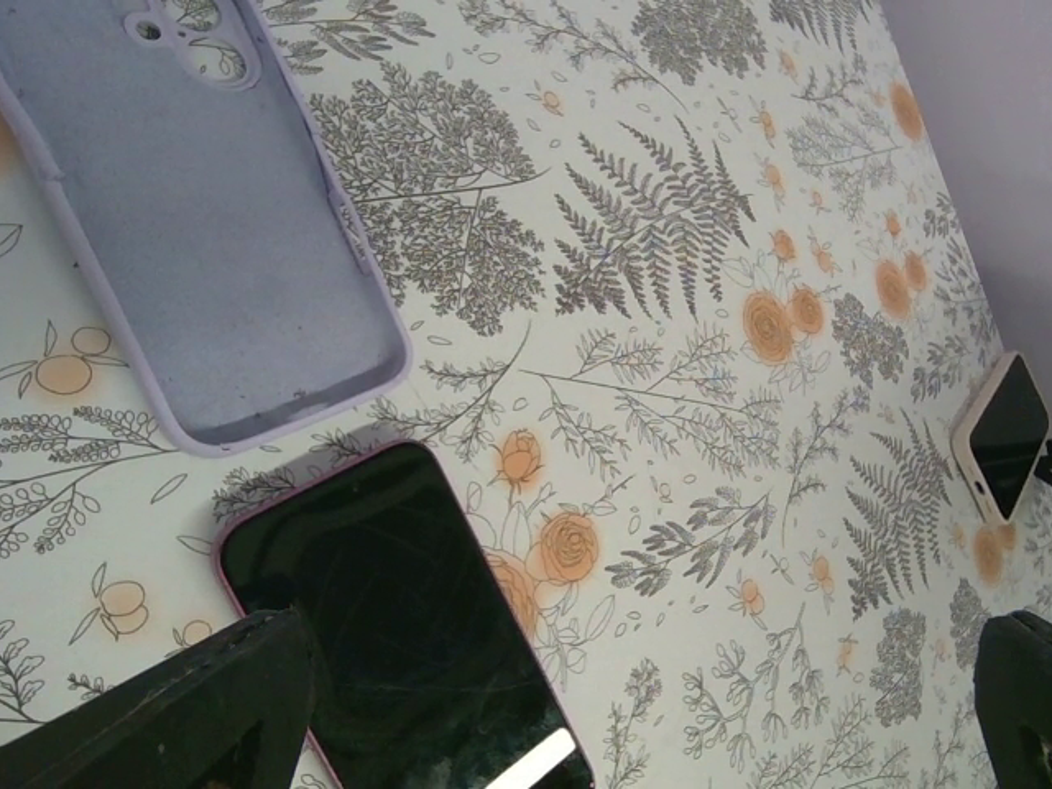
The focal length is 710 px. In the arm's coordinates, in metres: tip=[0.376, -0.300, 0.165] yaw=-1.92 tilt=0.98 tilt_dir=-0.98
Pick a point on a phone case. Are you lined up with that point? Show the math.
Phone case: at (160, 122)
Spot straight below the gripper: (303, 631)
Error right in the image ≈ -0.061 m
Error up in the image ≈ 0.146 m
Image right, in the arm's axes = (cos(yaw), sin(yaw)) = (cos(-1.92), sin(-1.92)) = (-0.342, -0.940)
Image up, in the arm's axes = (-sin(yaw), cos(yaw)) = (0.940, -0.342)
Move = error right × image right + error up × image up = -0.061 × (-0.342, -0.940) + 0.146 × (0.940, -0.342) = (0.158, 0.007) m
New position = tip + move = (0.376, -0.300) + (0.158, 0.007) = (0.534, -0.293) m
Distance to move = √(0.158² + 0.007²) = 0.158 m
Lined up (within 0.02 m)? 0.158 ≥ 0.02, so no
